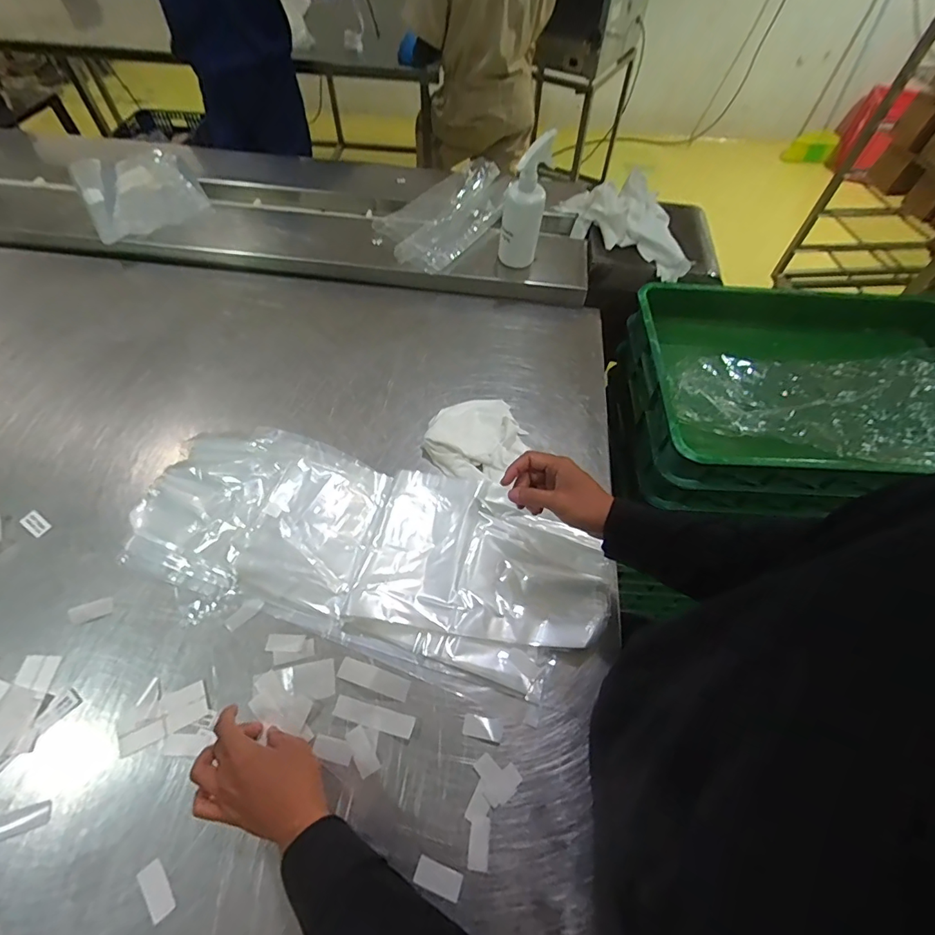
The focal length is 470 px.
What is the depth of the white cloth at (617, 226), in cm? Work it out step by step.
Edge pixels: (630, 172), (682, 277)
Real span ≈ 25.2 cm
Span in pixels = √((682 − 630)² + (277 − 172)²) = 117 px
Depth = focal length × real span ÷ span in pixels = 470 × 25.2 ÷ 117 = 101.2 cm
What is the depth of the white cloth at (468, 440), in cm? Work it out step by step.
Edge pixels: (421, 446), (528, 447)
Real span ≈ 16.7 cm
Span in pixels = √((528 − 421)² + (447 − 446)²) = 107 px
Depth = focal length × real span ÷ span in pixels = 470 × 16.7 ÷ 107 = 73.4 cm
